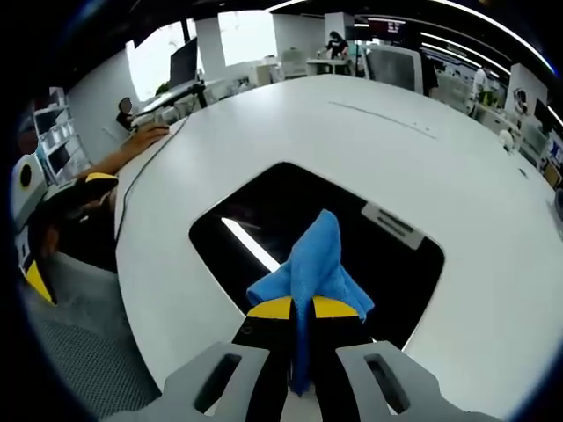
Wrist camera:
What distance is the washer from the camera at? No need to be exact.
This image doesn't seem to have a washer in it.
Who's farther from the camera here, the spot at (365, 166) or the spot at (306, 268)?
The spot at (365, 166) is further.
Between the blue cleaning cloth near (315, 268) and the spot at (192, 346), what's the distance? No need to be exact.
roughly 0.12 m
